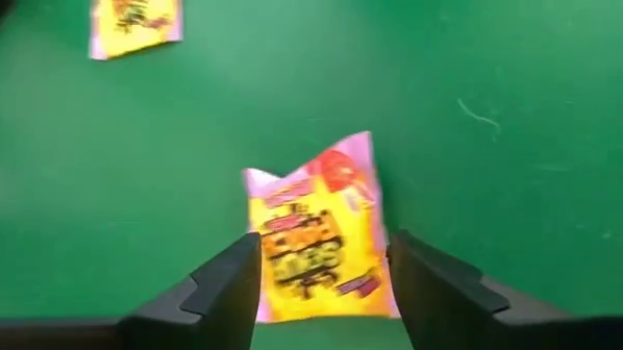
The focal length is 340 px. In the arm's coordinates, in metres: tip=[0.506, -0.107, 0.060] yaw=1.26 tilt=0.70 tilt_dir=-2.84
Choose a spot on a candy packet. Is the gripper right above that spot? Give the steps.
Candy packet: at (315, 207)
Where the gripper would land: (354, 247)
Gap right in the image: about -0.016 m
Gap up in the image: about 0.017 m
Image right, in the arm's axes = (cos(yaw), sin(yaw)) = (cos(1.26), sin(1.26)) = (0.306, 0.952)
Image up, in the arm's axes = (-sin(yaw), cos(yaw)) = (-0.952, 0.306)
Move = gap right * image right + gap up * image up = -0.016 * (0.306, 0.952) + 0.017 * (-0.952, 0.306) = (-0.021, -0.010) m
Target = tip + move = (0.506, -0.107) + (-0.021, -0.010) = (0.485, -0.117) m
Length of the move = sqrt((-0.021)^2 + (-0.010)^2) = 0.023 m
Lined up (within 0.02 m)? 0.023 >= 0.02, so no
